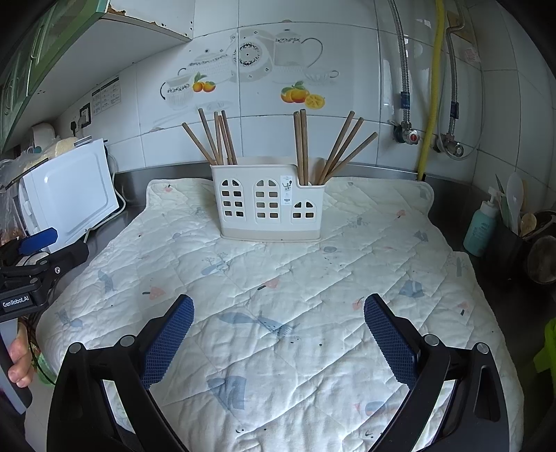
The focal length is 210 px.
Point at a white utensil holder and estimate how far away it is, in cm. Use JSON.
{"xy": [257, 204], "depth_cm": 36.2}
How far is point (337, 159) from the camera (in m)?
0.311
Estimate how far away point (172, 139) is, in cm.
50.3
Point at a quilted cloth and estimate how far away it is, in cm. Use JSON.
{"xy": [278, 363], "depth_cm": 19.9}
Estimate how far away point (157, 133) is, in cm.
49.6
